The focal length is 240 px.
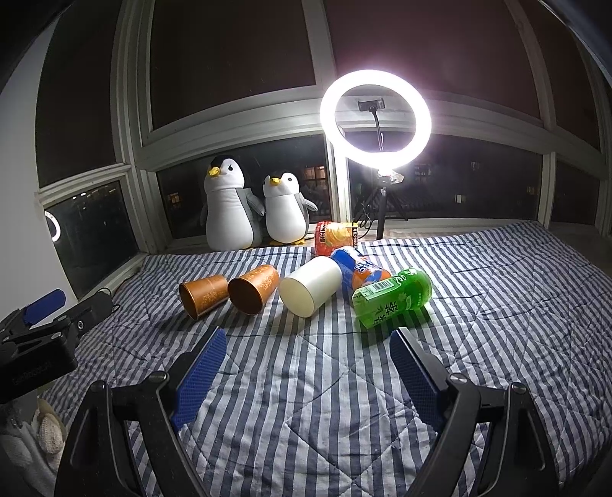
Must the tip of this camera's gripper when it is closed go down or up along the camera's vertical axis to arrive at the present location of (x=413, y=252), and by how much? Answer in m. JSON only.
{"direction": "up", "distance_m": 0.068}

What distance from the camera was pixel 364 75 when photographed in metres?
0.359

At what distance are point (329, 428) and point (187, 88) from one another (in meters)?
0.922

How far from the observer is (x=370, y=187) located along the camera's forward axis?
645 mm

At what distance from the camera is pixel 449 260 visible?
1.542ft

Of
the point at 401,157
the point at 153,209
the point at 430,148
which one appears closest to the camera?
the point at 401,157

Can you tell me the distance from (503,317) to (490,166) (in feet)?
1.974

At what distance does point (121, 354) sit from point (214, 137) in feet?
2.051

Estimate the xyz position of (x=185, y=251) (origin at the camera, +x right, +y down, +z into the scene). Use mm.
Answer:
(-424, -46, 745)

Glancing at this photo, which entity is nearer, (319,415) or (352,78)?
(319,415)

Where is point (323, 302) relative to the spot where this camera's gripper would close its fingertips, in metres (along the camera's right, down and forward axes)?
(0.026, 0.024, 0.251)

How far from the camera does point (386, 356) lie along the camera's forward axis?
28.6 cm

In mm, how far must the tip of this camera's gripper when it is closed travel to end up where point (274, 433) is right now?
166

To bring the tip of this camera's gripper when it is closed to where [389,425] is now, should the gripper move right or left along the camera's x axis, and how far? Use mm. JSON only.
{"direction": "right", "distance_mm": 85}

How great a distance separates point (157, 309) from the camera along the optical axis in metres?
0.435

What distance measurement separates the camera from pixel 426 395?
0.230ft

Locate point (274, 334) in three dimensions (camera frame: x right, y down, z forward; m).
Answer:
(-0.050, 0.107, 0.351)

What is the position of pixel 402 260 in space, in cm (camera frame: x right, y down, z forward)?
(21.7, -0.9, 50.5)

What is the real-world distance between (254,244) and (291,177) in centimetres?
22.2

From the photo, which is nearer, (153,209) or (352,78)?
(352,78)

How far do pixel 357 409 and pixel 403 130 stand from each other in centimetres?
65.7

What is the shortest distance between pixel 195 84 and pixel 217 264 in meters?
0.600

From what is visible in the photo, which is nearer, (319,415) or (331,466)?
(331,466)

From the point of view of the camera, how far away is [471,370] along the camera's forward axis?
0.227 metres

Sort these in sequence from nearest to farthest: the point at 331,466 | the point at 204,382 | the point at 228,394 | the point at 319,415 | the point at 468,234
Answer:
the point at 204,382 < the point at 331,466 < the point at 319,415 < the point at 228,394 < the point at 468,234

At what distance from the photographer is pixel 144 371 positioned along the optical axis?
28.1 centimetres

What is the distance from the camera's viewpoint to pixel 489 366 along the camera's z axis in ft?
0.727
